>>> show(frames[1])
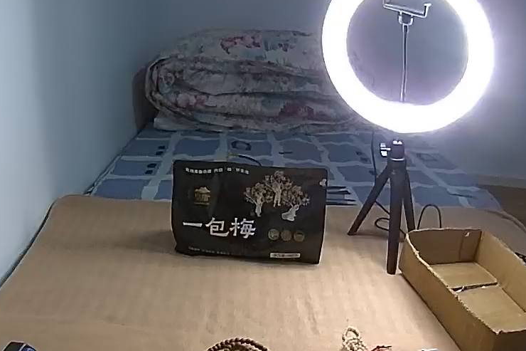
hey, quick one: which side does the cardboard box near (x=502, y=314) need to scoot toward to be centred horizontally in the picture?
Left.
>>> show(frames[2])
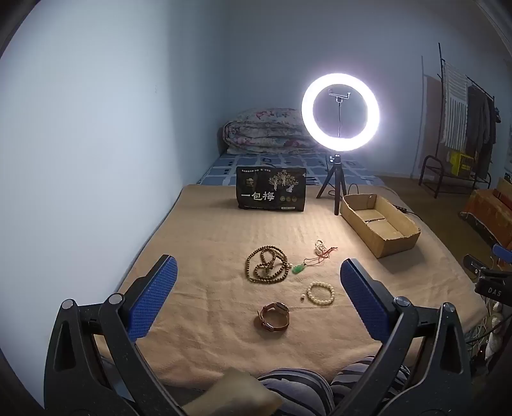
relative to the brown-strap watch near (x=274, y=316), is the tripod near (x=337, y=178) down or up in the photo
Up.
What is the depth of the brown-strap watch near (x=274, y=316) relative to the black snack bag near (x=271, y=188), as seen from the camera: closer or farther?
Closer.
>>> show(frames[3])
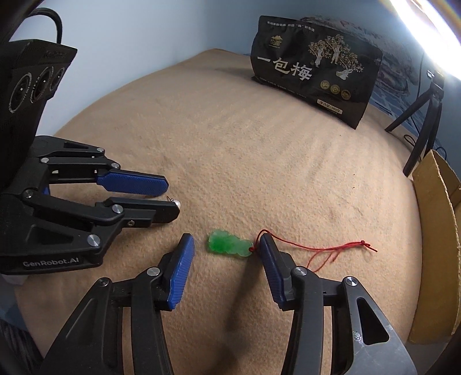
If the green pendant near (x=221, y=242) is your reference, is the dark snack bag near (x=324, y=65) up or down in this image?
Up.
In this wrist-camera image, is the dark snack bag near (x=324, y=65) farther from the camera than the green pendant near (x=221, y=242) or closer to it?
Farther.
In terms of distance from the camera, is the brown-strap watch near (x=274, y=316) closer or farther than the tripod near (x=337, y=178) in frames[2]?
Closer.
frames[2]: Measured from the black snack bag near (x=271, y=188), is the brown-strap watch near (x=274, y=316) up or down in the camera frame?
Down.
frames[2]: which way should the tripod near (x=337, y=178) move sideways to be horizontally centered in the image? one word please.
Left.
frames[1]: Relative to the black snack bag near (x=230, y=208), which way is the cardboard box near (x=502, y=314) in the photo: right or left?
Right.
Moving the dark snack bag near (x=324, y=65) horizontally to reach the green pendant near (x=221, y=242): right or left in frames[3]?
Left.
